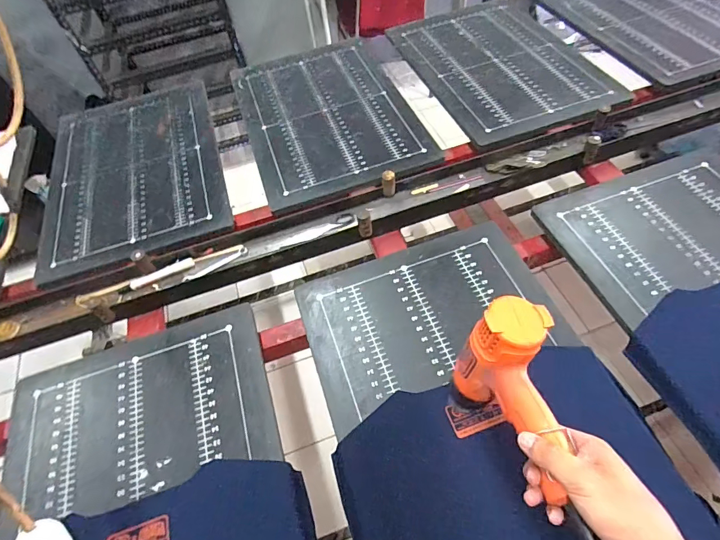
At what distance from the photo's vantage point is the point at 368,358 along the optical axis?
0.654m

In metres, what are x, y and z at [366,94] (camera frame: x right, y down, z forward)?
(0.017, -0.461, 1.076)

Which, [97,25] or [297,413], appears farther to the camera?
[97,25]

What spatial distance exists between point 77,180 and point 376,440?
37.32 inches

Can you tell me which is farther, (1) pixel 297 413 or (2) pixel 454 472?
(1) pixel 297 413

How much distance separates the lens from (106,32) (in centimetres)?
199.3

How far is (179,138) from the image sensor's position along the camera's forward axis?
1051mm

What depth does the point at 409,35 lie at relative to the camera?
1235 millimetres

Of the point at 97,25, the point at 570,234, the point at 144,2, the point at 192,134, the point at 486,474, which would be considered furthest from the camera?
the point at 144,2

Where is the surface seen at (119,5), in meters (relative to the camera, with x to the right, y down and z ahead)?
(-1.221, -1.343, 2.077)

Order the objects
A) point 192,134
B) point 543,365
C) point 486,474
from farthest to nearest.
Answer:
1. point 192,134
2. point 543,365
3. point 486,474

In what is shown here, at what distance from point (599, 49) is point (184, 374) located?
1349mm

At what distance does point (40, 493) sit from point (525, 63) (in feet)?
4.472

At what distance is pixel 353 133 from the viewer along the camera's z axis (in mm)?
989

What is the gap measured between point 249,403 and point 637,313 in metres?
0.634

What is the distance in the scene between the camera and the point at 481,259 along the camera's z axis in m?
0.741

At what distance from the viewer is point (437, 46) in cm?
118.8

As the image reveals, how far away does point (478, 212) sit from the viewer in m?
0.956

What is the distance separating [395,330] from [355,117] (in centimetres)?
60.0

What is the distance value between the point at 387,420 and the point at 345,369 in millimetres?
100

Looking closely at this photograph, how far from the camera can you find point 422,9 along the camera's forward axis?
6.746ft

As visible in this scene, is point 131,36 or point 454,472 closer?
point 454,472

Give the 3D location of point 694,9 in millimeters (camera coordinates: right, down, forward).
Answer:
(977, -762, 1196)
